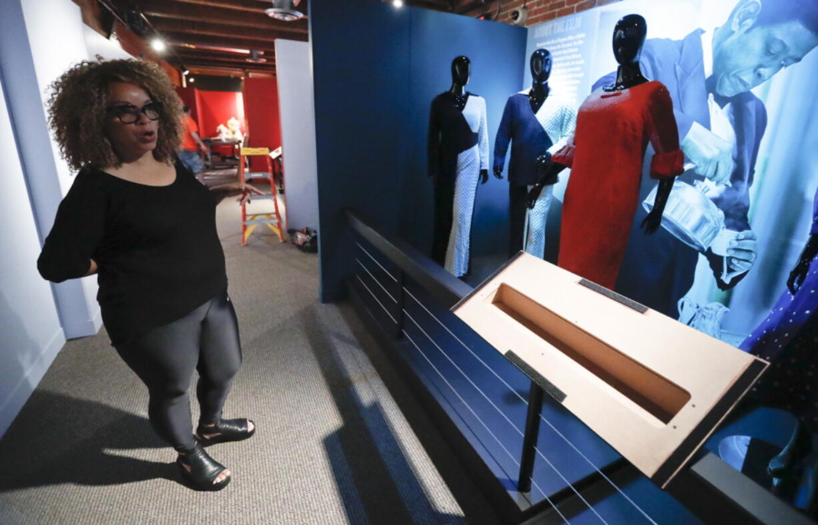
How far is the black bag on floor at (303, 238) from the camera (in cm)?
460.2
